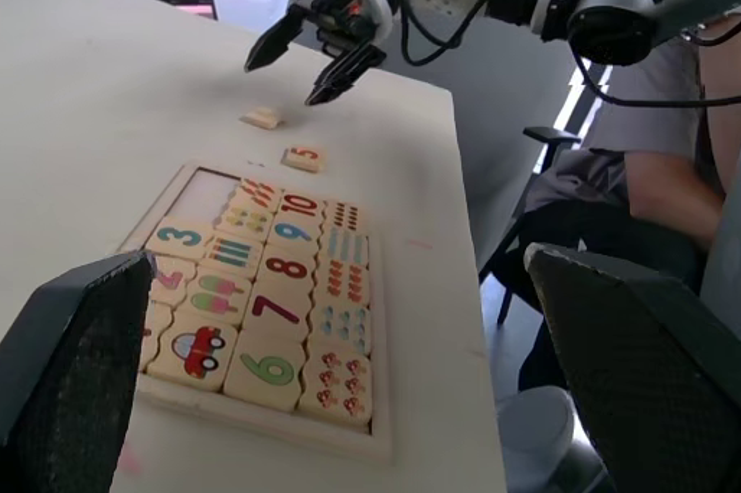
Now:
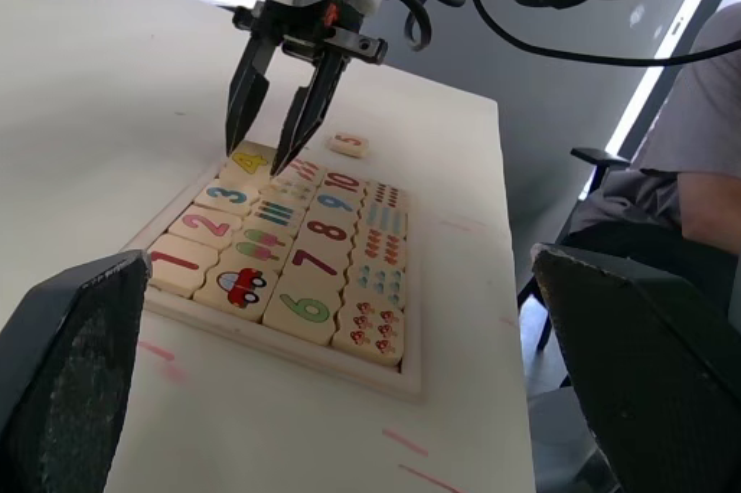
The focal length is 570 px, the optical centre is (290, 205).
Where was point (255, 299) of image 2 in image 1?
[214, 364]
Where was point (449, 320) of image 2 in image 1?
[417, 360]
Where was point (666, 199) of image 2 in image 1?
[616, 177]
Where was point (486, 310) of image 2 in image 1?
[454, 342]
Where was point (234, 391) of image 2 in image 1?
[196, 485]
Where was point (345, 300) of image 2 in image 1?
[309, 353]
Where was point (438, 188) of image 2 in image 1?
[398, 199]
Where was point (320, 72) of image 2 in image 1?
moved
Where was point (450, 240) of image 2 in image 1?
[413, 260]
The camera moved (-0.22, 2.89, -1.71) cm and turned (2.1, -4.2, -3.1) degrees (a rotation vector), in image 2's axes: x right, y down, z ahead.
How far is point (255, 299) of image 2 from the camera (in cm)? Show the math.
In image 1: (214, 364)
Lens distortion: small
With the camera's turn undone = (214, 364) rotated by (-2.1, 4.2, 3.1) degrees = (247, 382)
Parallax in y = 382 - 299 = 83 px
Pixels from centre = 382 - 205 = 177 px
Depth = (focal length * move down - pixels from centre * move ahead) / parallax = (570 * 2.89 - 177 * (-1.71)) / 83 = (1647.3 - (-302.67)) / 83 = 1949.97 / 83 = 23.5 cm
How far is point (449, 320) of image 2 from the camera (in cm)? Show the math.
In image 1: (417, 360)
Lens distortion: small
With the camera's turn undone = (417, 360) rotated by (-2.1, 4.2, 3.1) degrees = (454, 394)
Parallax in y = 394 - 320 = 74 px
Pixels from centre = 394 - 205 = 189 px
Depth = (focal length * move down - pixels from centre * move ahead) / parallax = (570 * 2.89 - 189 * (-1.71)) / 74 = (1647.3 - (-323.19)) / 74 = 1970.49 / 74 = 26.6 cm
